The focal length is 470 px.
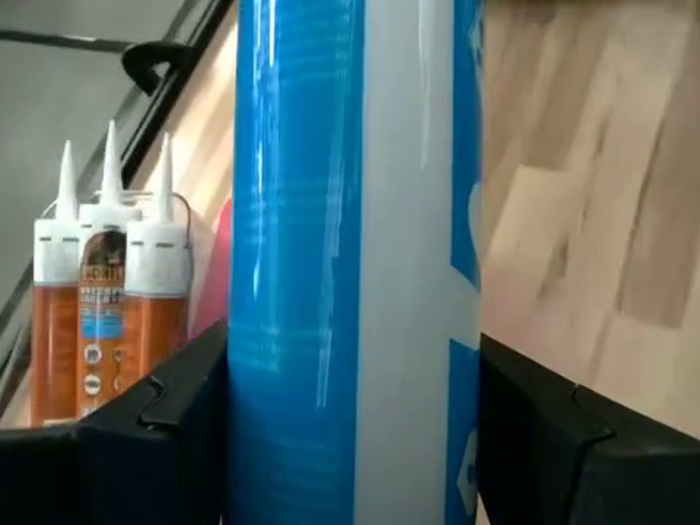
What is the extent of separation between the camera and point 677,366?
328 millimetres

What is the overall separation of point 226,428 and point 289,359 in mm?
20

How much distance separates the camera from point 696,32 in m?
0.419

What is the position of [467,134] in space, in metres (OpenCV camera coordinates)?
(0.019, -0.021, 0.080)

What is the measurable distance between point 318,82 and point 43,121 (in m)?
2.447

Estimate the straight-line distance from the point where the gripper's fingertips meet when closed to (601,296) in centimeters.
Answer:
30.8

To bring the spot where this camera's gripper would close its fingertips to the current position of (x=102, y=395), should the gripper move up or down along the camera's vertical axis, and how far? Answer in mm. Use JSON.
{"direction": "down", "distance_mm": 87}

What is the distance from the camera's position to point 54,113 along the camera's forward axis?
2009 mm

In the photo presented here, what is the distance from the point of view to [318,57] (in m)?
0.076

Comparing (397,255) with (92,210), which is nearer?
(397,255)

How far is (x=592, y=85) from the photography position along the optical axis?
428 millimetres

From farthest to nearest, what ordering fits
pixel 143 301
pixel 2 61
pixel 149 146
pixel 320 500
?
pixel 2 61 > pixel 149 146 > pixel 143 301 > pixel 320 500

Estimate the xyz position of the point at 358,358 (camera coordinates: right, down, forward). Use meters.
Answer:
(0.001, 0.014, 0.071)

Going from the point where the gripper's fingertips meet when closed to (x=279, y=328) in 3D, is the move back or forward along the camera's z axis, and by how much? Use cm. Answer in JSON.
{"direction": "back", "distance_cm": 3.6}

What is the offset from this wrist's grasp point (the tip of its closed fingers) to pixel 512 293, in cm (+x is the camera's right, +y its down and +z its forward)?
(12.4, 0.4, 26.8)

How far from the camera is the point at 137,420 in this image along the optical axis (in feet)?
0.196

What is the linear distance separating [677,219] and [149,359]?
1.337ft

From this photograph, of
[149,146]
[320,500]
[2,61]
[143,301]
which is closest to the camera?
[320,500]

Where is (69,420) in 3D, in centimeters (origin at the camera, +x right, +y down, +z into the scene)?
(-23.4, 13.2, 37.4)

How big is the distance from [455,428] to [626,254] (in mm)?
347

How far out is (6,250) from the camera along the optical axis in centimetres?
176.4

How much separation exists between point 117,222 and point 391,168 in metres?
0.347

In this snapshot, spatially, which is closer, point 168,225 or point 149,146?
point 168,225

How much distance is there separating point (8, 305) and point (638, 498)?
2051 mm

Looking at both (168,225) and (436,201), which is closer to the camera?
(436,201)

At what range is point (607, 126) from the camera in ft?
1.343

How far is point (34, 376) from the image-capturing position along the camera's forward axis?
0.382 meters
